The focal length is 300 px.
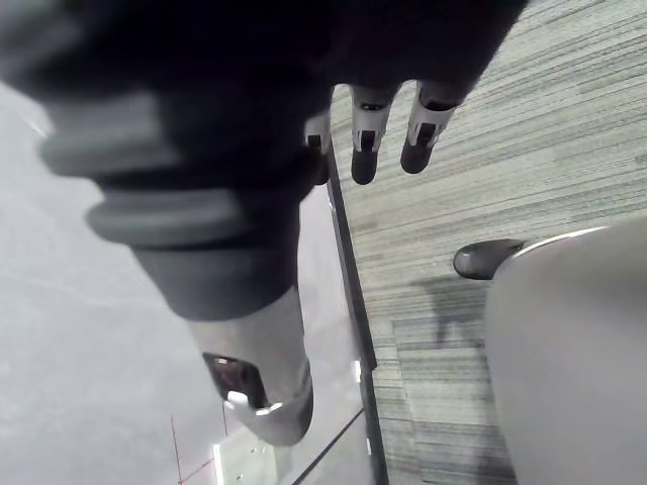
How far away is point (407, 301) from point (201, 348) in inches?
24.62

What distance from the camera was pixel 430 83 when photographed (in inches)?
3.37

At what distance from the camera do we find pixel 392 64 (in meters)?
0.06

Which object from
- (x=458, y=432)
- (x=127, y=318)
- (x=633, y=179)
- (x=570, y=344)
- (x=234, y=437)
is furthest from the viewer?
(x=458, y=432)

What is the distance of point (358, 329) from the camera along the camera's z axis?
0.68 meters

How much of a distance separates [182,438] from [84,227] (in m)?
0.21

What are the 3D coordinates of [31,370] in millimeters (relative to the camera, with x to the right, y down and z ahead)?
(-188, 76, 201)

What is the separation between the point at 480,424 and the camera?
1.884 ft

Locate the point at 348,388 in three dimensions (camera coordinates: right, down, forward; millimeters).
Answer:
(64, 261, 599)

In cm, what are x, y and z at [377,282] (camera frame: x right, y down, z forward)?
(13.8, 6.0, 67.8)

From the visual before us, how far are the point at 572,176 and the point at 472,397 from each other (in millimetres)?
433

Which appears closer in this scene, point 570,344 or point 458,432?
point 570,344

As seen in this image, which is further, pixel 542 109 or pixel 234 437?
pixel 542 109

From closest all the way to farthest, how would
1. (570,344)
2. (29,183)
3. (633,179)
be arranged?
(570,344)
(29,183)
(633,179)

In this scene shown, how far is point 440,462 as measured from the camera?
609 millimetres

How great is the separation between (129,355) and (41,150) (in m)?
0.26

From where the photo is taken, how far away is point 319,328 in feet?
1.79

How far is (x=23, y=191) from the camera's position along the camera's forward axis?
214 mm

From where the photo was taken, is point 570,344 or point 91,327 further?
point 91,327

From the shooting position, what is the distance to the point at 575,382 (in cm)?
9.5

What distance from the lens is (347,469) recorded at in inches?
21.13

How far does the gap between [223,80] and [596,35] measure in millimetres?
760

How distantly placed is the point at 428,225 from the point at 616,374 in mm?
568
